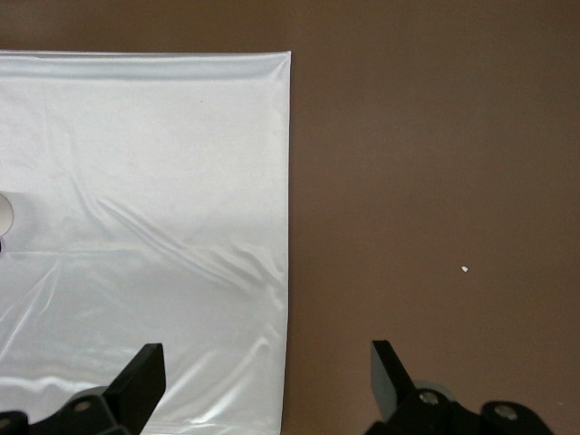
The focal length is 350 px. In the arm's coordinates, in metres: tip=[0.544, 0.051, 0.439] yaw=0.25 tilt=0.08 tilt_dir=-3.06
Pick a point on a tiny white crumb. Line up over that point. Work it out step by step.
Tiny white crumb: pixel (465, 268)
Going straight down, the gripper lands at: (301, 234)
Offset right in the image ≈ 0.240 m
Offset up in the image ≈ -0.053 m
Image right, in the arm's axes = (cos(yaw), sin(yaw)) = (cos(0.25), sin(0.25)) = (0.969, 0.247)
Image up, in the arm's axes = (-sin(yaw), cos(yaw)) = (-0.247, 0.969)
Move = offset right · image right + offset up · image up = 0.240 · (0.969, 0.247) + (-0.053) · (-0.247, 0.969) = (0.246, 0.008) m
New position = tip + move = (0.544, 0.051) + (0.246, 0.008) = (0.790, 0.059) m
Distance to move = √(0.246² + 0.008²) = 0.246 m
Already lined up (within 0.02 m)? 0.246 ≥ 0.02, so no
